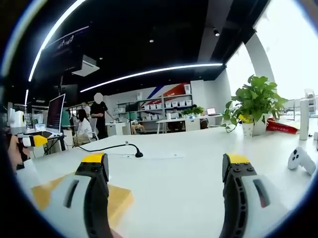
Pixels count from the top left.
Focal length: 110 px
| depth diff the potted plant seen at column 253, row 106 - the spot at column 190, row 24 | -4.5 feet |
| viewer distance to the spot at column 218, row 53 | 9.5 feet |
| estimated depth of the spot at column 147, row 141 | 2.4 feet |
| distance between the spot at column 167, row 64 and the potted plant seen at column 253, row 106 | 12.6 feet |
